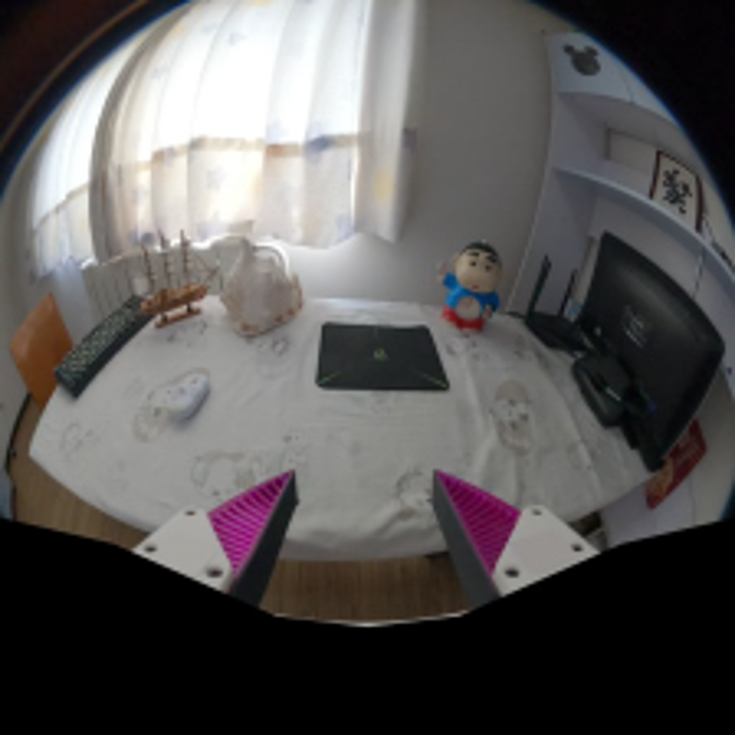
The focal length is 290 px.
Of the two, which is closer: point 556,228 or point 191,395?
point 191,395

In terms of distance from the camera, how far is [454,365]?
1.936 feet

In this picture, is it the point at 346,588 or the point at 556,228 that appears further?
the point at 346,588

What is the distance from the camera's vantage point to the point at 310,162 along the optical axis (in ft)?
1.950

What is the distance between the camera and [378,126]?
606mm

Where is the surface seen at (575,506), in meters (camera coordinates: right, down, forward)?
(0.361, 0.244, 0.349)

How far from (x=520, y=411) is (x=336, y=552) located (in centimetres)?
42.5

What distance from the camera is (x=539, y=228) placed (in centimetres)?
78.8

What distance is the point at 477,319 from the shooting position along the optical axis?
2.223 feet

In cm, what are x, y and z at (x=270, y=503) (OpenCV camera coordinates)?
(-4.3, 6.1, 11.2)

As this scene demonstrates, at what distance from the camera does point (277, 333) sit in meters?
0.602

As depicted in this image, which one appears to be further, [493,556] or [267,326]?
[267,326]

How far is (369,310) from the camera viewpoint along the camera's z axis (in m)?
0.717

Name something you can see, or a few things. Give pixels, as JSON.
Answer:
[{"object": "dark monitor", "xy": [651, 342]}, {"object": "dark keyboard", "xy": [106, 346]}]

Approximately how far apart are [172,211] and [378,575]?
149.0 centimetres

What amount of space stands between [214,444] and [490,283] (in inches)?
24.84

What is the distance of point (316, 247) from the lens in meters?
0.739

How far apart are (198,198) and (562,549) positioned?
0.974 m
